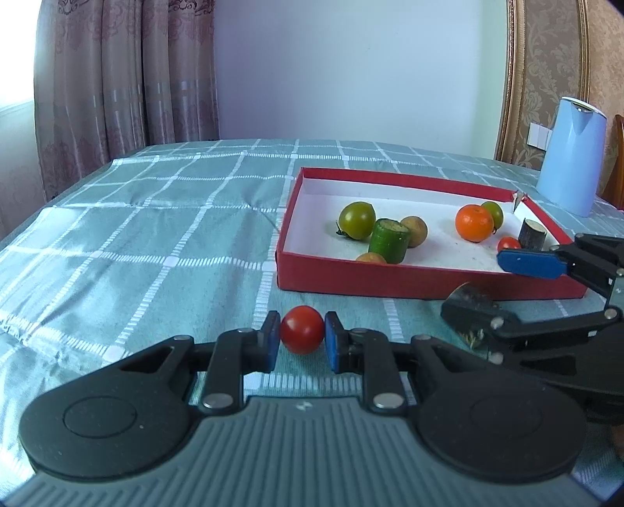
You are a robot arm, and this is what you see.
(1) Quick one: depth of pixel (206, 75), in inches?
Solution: 44.2 inches.
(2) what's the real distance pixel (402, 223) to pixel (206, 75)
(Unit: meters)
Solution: 1.277 meters.
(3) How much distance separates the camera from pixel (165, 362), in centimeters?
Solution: 7.4 centimeters.
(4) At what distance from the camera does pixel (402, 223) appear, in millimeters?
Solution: 259 millimeters.
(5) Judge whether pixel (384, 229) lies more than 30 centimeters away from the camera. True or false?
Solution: False.
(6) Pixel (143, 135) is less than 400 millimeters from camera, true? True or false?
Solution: False.
